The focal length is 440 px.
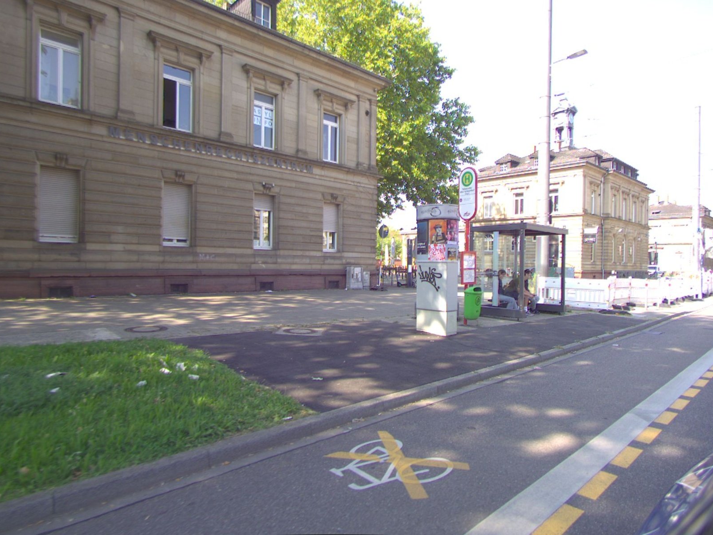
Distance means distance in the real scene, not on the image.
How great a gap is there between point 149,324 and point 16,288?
5.97m

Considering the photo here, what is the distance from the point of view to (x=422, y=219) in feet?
36.3

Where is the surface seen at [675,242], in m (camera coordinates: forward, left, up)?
(75.99, -52.82, 4.01)

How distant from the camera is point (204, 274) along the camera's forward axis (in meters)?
15.3

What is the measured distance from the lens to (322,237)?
23449 mm

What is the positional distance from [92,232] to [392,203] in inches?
1064

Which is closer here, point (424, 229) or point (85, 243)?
point (424, 229)

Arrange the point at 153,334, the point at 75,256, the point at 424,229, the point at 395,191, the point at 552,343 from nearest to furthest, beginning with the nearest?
the point at 153,334
the point at 552,343
the point at 424,229
the point at 75,256
the point at 395,191

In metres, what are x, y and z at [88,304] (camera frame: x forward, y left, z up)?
(10.94, 6.82, -0.91)

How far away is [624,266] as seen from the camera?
1831 inches

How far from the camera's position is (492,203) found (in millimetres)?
47471

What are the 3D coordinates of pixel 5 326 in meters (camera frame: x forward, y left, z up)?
(7.74, 6.37, -1.03)

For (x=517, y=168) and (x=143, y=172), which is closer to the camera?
(x=143, y=172)

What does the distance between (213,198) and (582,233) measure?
3559 cm

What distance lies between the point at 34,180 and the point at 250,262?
7204 mm

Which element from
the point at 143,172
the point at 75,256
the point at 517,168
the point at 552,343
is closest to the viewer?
the point at 552,343

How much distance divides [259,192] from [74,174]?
20.8ft

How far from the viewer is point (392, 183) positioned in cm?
3738

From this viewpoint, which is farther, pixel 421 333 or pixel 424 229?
pixel 424 229

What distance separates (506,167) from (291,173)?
35051mm

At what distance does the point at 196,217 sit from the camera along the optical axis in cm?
1514

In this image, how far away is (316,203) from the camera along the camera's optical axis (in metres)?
18.8

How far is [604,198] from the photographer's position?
4382cm
